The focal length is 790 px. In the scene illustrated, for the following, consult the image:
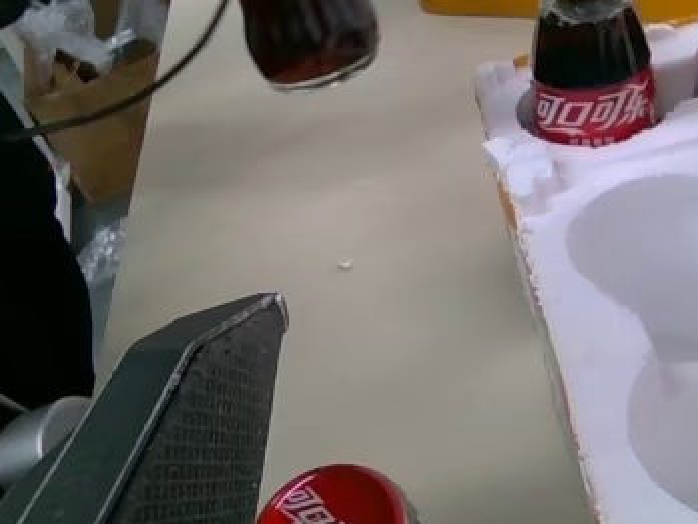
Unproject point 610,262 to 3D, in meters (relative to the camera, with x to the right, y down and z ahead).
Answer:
(0.095, 0.000, 0.278)

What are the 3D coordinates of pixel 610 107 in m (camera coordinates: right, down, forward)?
(0.105, -0.062, 0.309)

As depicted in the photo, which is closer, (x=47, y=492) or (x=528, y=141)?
(x=47, y=492)

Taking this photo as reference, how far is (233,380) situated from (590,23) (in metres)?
0.26

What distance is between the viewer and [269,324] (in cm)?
10.2

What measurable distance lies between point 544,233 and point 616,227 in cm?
2.9

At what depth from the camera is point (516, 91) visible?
0.35m

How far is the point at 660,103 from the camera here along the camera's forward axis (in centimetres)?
33.0

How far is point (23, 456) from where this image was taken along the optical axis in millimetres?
511

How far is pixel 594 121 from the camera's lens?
312mm

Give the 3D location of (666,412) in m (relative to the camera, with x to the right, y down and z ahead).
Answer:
(0.094, 0.045, 0.224)

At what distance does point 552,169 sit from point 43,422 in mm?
379

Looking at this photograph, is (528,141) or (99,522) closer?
(99,522)

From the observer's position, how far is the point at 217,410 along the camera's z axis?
79 millimetres

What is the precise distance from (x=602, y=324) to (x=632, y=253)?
48 mm

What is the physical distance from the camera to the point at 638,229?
0.29 meters

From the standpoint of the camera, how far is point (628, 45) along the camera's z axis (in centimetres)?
30.2

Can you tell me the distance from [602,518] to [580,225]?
121 mm

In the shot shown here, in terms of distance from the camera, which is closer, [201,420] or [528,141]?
[201,420]

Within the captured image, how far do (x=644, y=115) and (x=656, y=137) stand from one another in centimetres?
1.3

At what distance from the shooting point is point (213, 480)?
0.250 ft
